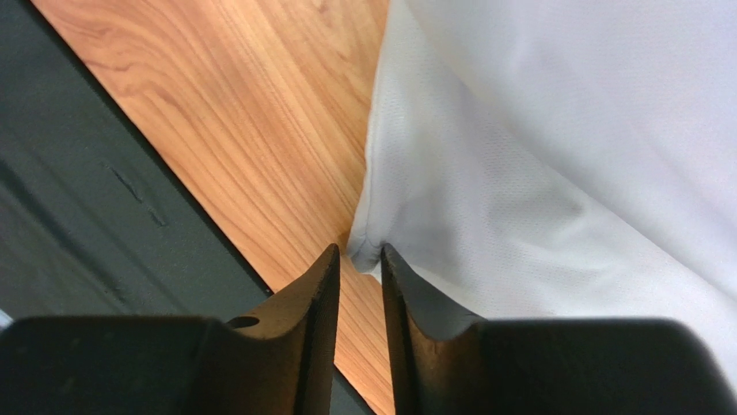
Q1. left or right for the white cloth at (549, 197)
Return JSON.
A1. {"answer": "right"}

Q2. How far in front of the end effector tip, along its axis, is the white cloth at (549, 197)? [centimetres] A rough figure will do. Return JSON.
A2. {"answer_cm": 1}

